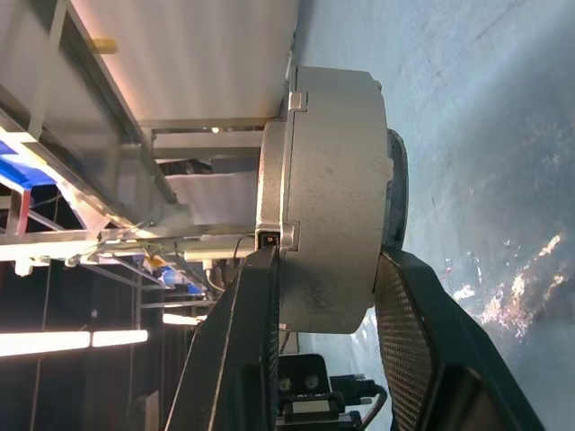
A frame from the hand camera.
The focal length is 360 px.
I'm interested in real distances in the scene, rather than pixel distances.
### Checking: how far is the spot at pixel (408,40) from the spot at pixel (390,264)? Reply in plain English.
As the crow flies, the spot at pixel (408,40) to the spot at pixel (390,264) is 225 mm.

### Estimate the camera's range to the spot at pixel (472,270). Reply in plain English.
Along the camera's viewing axis, the spot at pixel (472,270) is 190 mm out.

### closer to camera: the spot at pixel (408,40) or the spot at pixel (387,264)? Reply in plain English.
Between the spot at pixel (408,40) and the spot at pixel (387,264), the one closer to the camera is the spot at pixel (387,264).

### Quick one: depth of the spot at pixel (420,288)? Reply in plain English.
Relative to the camera, the spot at pixel (420,288) sits at a depth of 72 mm.

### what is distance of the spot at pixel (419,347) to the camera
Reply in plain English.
From the lens, the spot at pixel (419,347) is about 66 mm away.

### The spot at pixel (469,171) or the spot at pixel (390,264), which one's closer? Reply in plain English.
Comparing how far the spot at pixel (390,264) and the spot at pixel (469,171) are from the camera, the nearer is the spot at pixel (390,264).

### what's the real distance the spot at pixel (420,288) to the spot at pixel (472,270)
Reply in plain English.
A string stretched from the spot at pixel (420,288) to the spot at pixel (472,270) would measure 141 mm.

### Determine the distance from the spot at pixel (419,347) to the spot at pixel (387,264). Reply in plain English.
As the crow flies, the spot at pixel (419,347) to the spot at pixel (387,264) is 22 mm.

